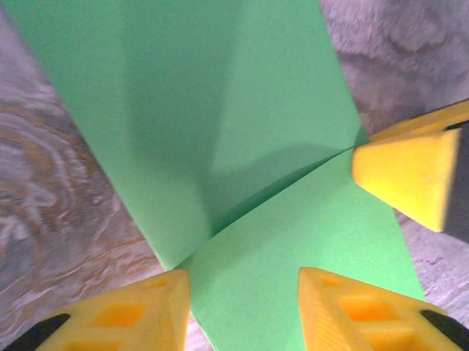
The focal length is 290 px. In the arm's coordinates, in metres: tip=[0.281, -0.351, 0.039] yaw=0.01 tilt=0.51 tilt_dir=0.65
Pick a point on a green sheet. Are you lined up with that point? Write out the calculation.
Green sheet: at (323, 223)
Going straight down, the gripper lands at: (220, 259)
Error right in the picture ≈ 0.046 m
Error up in the picture ≈ 0.010 m
Picture right, in the arm's axes = (cos(yaw), sin(yaw)) = (cos(0.01), sin(0.01)) = (1.000, 0.010)
Picture up, in the arm's axes = (-sin(yaw), cos(yaw)) = (-0.010, 1.000)
Move = error right × picture right + error up × picture up = 0.046 × (1.000, 0.010) + 0.010 × (-0.010, 1.000) = (0.046, 0.010) m
New position = tip + move = (0.281, -0.351) + (0.046, 0.010) = (0.327, -0.341) m
Distance to move = √(0.046² + 0.010²) = 0.047 m
Lined up (within 0.02 m)? 0.047 ≥ 0.02, so no
